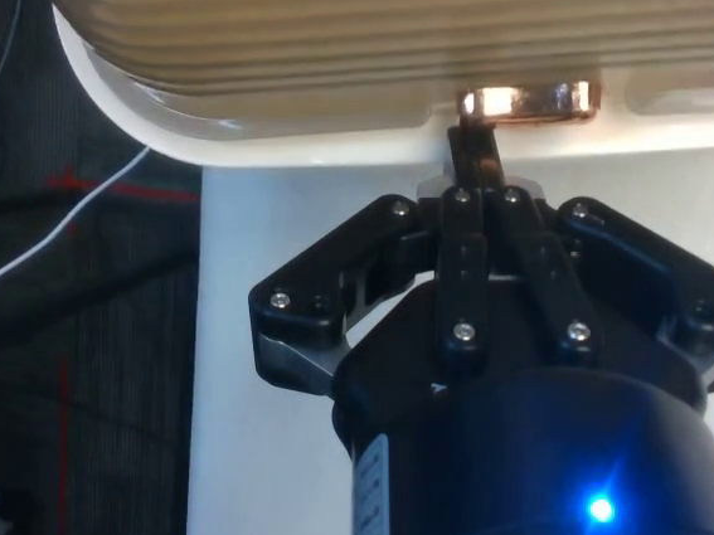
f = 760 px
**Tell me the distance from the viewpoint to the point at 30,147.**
Close to 134.8 cm.

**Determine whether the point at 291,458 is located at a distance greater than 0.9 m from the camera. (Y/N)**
N

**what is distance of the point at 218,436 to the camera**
I'd say 50.3 cm.

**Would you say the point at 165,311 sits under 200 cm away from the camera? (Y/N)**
Y

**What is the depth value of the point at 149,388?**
The camera is 137.8 cm from the point at 149,388.

